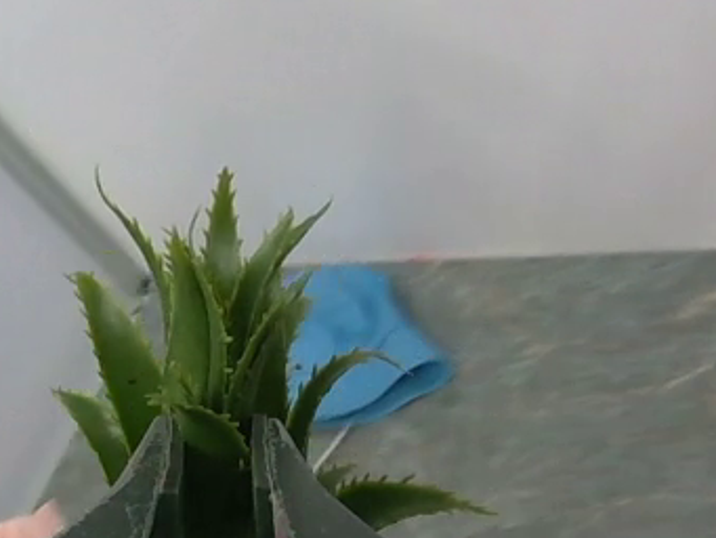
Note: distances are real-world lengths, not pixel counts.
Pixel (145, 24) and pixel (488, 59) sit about 28.7cm from each other.
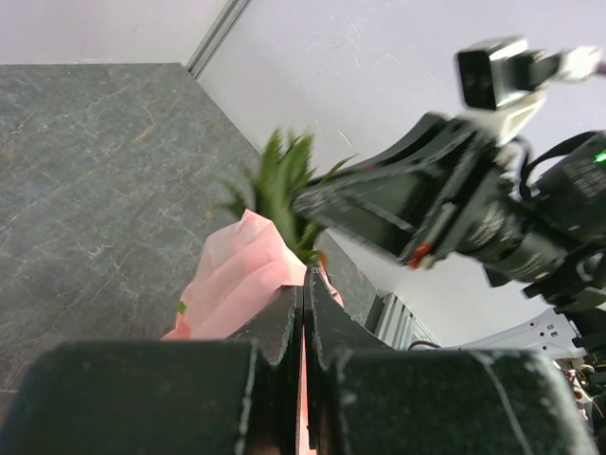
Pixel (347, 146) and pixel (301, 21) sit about 27.1cm from each other.
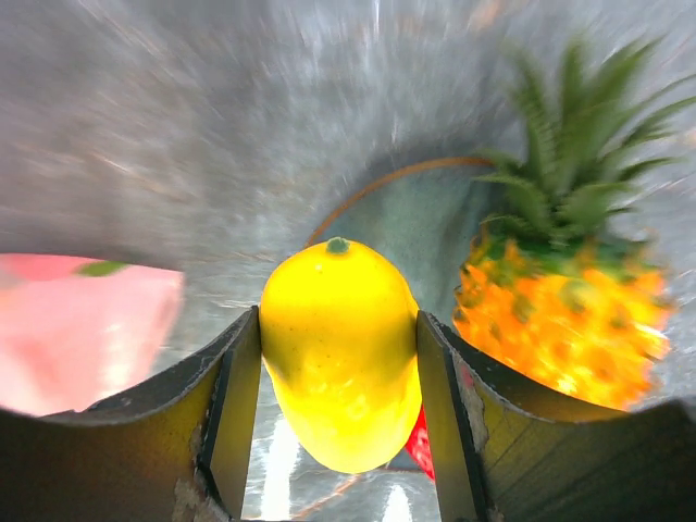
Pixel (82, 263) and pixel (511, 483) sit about 23.8cm from each other.
